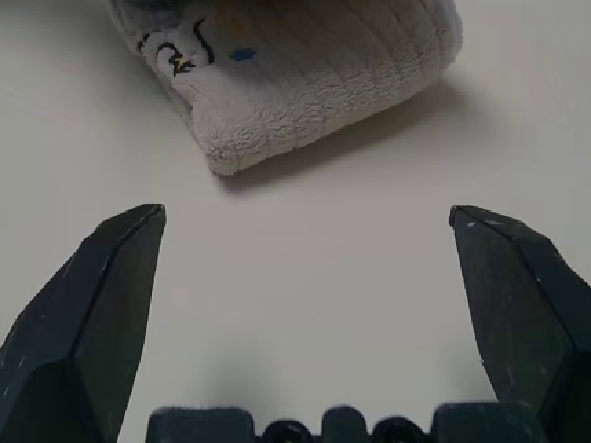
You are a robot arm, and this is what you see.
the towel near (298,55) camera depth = 0.241 m
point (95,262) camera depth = 0.096 m
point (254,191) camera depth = 0.223 m
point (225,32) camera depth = 0.247 m
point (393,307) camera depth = 0.195 m
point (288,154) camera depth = 0.237 m
